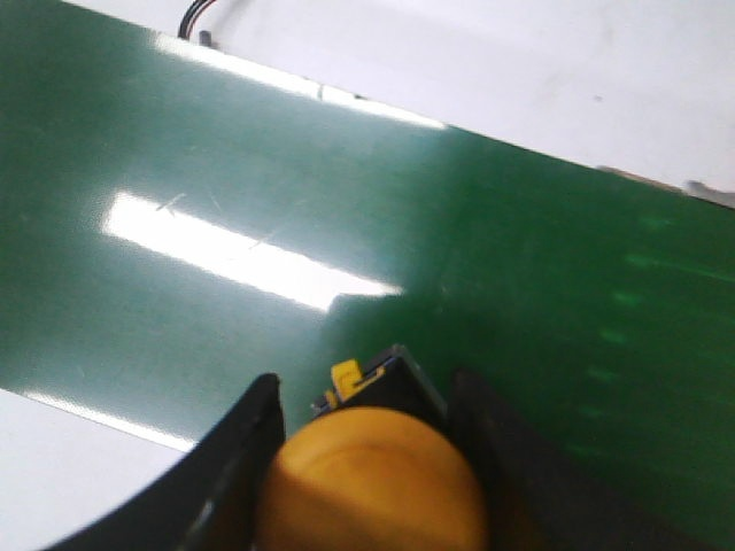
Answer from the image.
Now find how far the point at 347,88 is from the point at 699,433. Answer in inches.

8.5

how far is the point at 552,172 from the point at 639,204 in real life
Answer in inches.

1.3

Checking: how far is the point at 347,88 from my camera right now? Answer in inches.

11.4

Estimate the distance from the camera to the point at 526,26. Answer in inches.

11.4

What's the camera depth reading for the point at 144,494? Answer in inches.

2.9

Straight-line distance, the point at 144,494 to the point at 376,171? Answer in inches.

6.2

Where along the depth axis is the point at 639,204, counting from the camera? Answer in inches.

8.3

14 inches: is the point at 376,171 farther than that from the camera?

No.

